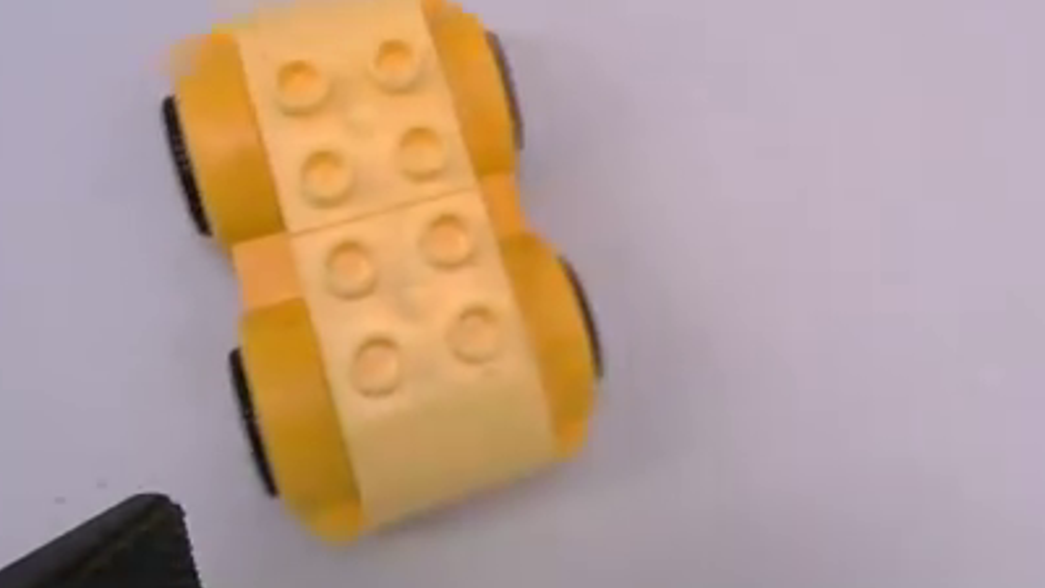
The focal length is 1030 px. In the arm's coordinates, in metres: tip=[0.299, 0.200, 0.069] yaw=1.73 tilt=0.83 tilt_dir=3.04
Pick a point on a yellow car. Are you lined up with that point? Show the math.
Yellow car: pixel (416, 267)
Where the gripper would land if lowered vertically: (525, 543)
Gap right in the picture: about -0.025 m
Gap up in the picture: about 0.042 m
Picture right, in the arm's axes = (cos(yaw), sin(yaw)) = (cos(1.73), sin(1.73)) = (-0.159, 0.987)
Picture up, in the arm's axes = (-sin(yaw), cos(yaw)) = (-0.987, -0.159)
Move = gap right * picture right + gap up * picture up = -0.025 * (-0.159, 0.987) + 0.042 * (-0.987, -0.159) = (-0.037, -0.031) m
Target = tip + move = (0.299, 0.200) + (-0.037, -0.031) = (0.262, 0.169) m
Length of the move = sqrt((-0.037)^2 + (-0.031)^2) = 0.048 m
Lined up (within 0.02 m)? 0.048 >= 0.02, so no
